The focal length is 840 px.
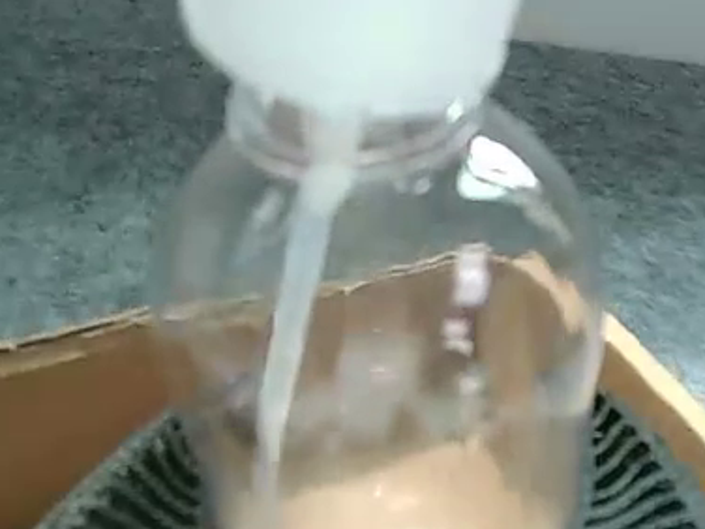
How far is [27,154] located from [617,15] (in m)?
0.238

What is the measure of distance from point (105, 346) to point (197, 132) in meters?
0.122

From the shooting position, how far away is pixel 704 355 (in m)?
0.219

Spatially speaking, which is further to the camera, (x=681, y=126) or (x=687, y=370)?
(x=681, y=126)

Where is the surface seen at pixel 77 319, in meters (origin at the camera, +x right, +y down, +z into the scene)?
(-0.058, 0.012, 0.184)

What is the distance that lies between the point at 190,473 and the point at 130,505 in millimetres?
10

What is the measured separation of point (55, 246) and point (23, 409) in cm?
7.6

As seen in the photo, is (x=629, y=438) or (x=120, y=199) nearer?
(x=629, y=438)

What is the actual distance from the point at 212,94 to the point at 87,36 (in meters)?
0.044

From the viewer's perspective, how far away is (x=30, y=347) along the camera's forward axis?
0.126 metres

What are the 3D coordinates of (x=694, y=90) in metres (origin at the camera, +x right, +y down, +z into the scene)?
(0.141, -0.072, 0.340)

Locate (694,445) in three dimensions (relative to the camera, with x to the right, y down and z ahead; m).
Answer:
(0.055, 0.029, 0.135)

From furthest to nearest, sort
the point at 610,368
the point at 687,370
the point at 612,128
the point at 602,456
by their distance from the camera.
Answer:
the point at 612,128 > the point at 687,370 > the point at 610,368 > the point at 602,456

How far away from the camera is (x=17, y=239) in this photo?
19.7 centimetres

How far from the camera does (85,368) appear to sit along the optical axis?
13.0cm

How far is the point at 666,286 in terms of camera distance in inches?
9.36

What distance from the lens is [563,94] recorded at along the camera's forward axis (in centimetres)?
31.0

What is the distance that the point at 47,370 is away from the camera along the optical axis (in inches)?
4.98

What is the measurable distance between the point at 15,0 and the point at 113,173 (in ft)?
0.285

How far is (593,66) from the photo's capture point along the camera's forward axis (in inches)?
13.19

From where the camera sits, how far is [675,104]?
12.87 inches

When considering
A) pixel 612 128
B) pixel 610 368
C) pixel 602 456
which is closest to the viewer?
pixel 602 456
